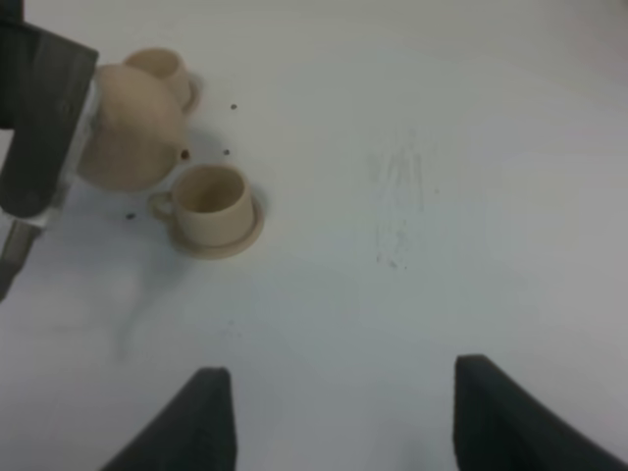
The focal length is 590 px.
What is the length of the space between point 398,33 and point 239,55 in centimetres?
15.7

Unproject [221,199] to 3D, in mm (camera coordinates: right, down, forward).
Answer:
(-65, -28, 421)

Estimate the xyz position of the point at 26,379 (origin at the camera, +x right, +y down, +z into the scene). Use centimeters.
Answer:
(-17.3, 8.5, 36.2)

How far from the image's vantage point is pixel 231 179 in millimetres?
413

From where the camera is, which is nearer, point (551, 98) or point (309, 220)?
point (309, 220)

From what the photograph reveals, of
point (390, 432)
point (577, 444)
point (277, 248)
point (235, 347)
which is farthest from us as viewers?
point (277, 248)

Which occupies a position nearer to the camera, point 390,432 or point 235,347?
point 390,432

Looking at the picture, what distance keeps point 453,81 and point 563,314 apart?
9.73 inches

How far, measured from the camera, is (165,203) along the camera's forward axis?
0.43m

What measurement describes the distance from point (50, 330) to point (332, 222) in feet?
0.67

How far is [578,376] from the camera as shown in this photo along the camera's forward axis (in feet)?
1.16

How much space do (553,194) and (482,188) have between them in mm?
52

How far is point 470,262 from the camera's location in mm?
407

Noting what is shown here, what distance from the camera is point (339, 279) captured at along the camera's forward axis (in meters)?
0.40

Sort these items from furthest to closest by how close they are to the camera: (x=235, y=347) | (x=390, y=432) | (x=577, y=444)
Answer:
(x=235, y=347) → (x=390, y=432) → (x=577, y=444)

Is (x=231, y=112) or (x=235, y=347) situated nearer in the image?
(x=235, y=347)

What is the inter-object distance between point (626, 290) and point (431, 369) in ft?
0.47

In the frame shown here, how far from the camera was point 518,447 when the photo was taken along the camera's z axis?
0.09 metres

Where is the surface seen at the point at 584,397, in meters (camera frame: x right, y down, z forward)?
(0.157, 0.091, 0.344)

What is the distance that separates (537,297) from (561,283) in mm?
22

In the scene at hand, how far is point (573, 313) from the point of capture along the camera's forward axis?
38.0 centimetres

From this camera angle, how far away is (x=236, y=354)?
36.8cm

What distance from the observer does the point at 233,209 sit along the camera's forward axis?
38.8cm
